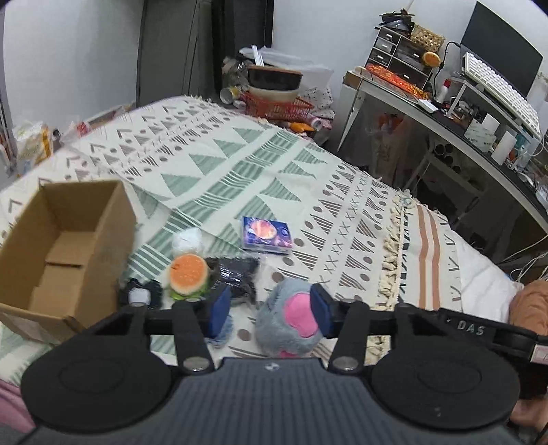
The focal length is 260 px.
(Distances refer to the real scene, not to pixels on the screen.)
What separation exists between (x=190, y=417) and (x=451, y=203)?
1196 mm

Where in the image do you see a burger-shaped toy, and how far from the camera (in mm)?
[188, 276], 288 mm

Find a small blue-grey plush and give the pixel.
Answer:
[223,334]

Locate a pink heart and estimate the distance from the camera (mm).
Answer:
[291, 322], 245 mm

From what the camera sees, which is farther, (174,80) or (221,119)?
(174,80)

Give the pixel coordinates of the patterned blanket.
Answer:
[240,164]

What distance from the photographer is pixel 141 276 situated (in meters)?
0.302

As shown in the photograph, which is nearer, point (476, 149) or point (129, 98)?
point (476, 149)

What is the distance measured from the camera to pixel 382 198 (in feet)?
1.796

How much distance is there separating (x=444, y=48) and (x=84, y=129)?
68.14 inches

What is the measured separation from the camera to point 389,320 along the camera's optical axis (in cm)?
8.6

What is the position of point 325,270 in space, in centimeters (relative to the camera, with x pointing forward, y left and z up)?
(37.8, -8.2, -6.5)

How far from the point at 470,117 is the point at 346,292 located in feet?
2.487

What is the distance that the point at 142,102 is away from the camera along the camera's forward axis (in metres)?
1.450

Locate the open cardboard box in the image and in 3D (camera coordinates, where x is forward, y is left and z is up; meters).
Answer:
[65,246], at (0.295, 0.314, -0.029)

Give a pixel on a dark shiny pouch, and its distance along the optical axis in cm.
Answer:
[236, 274], 30.3 cm

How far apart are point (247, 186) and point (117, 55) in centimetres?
146.0

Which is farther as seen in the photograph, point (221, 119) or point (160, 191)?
point (221, 119)

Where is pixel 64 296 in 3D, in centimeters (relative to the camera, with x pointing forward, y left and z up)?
(24.6, 27.5, -9.1)

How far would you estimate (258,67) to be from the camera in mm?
587

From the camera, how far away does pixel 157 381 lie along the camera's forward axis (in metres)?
0.049

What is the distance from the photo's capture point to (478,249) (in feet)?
2.505

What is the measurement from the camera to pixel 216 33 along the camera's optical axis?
2.160 feet
